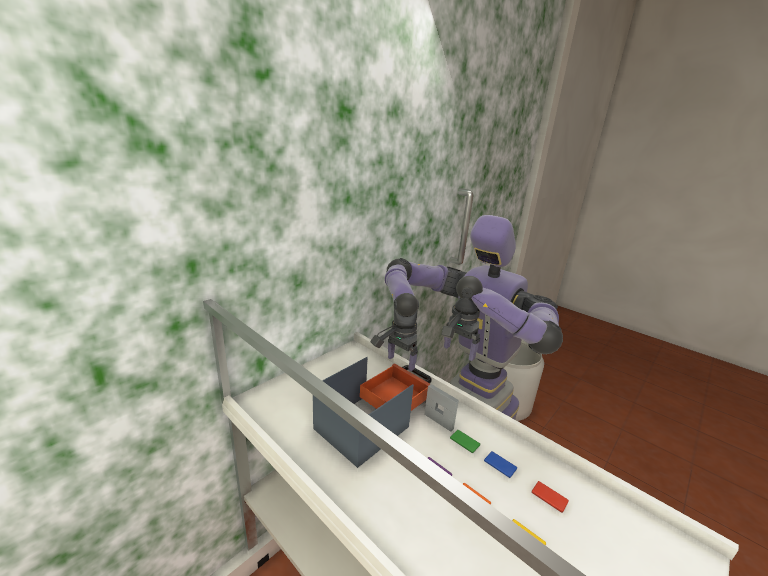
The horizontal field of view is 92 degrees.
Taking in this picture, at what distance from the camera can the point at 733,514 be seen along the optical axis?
164.6 centimetres

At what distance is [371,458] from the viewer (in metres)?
0.903

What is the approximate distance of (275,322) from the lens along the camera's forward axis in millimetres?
1100

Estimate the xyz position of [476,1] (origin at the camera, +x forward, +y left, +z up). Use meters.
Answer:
(1.307, -0.325, 1.005)

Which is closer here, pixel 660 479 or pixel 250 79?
pixel 250 79

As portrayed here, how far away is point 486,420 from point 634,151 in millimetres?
2852

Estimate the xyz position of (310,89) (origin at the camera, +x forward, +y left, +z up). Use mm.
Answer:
(950, 187, 506)

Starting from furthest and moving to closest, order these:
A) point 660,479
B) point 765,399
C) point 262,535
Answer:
point 765,399 → point 660,479 → point 262,535

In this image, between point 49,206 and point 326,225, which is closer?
point 49,206

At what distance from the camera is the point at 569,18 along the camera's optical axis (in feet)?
5.826

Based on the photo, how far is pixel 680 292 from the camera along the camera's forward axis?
2.909m

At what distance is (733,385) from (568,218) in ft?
5.252

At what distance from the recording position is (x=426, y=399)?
3.382 ft

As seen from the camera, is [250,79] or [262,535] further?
[262,535]

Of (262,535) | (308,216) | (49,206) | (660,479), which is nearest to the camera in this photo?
(49,206)

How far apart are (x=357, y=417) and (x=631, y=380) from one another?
2.634 meters

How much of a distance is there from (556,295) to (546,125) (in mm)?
1989

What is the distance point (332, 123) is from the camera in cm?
103.0

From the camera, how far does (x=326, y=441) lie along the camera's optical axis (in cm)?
94.3

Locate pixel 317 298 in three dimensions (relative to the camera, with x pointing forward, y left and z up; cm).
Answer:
(119.4, 21.3, -3.4)

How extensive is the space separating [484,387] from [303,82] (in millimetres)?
1129

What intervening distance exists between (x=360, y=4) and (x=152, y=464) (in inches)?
51.53

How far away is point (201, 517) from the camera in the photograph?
1.125m
